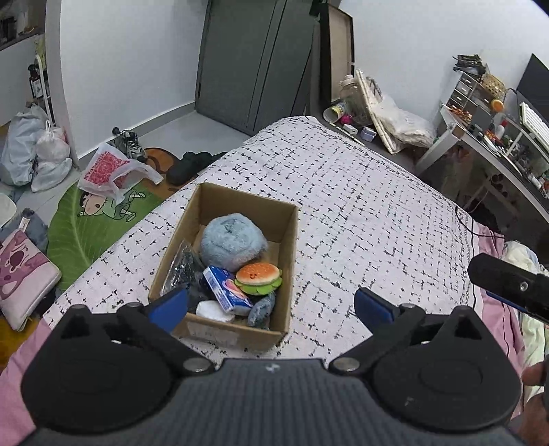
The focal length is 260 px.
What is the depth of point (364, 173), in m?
0.635
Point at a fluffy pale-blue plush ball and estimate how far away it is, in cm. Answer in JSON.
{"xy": [231, 240], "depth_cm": 33.2}
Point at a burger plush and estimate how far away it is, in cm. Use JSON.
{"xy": [256, 279], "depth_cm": 31.6}
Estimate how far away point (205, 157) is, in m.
1.182
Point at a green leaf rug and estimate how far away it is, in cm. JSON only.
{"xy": [86, 222], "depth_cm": 84.5}
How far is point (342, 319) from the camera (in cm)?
36.1
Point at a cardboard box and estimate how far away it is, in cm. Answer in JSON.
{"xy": [210, 202], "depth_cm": 38.2}
